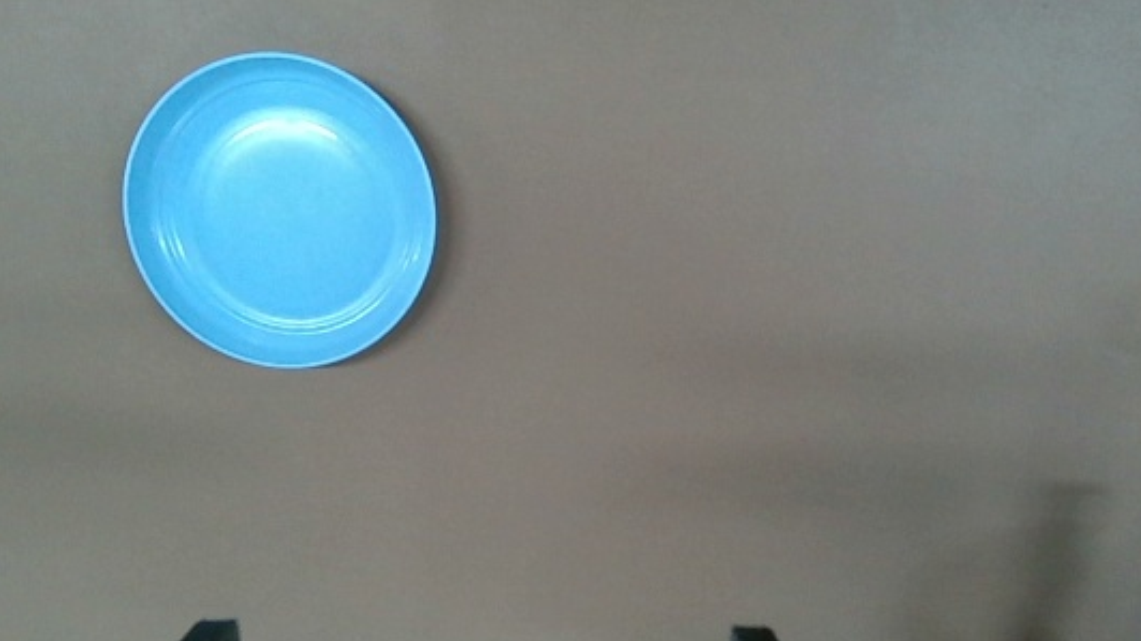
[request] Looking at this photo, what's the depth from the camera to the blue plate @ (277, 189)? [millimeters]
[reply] About 535mm
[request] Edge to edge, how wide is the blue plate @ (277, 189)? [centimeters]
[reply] About 19.6cm
